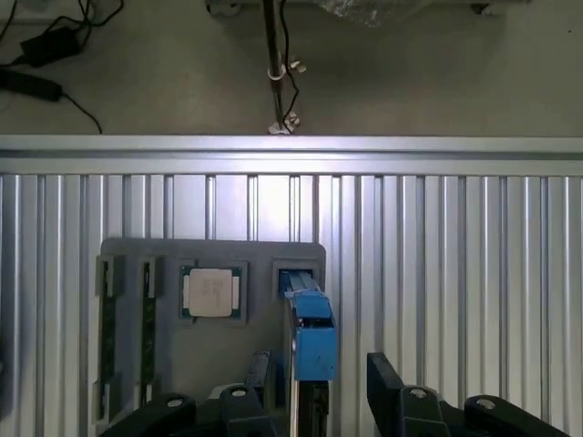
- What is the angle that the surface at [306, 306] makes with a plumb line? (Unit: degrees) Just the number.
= 43
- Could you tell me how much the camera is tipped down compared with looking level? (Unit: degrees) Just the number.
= 88
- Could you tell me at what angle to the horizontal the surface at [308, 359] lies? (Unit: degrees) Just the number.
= 5
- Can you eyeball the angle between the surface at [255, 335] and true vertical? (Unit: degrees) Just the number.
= 86
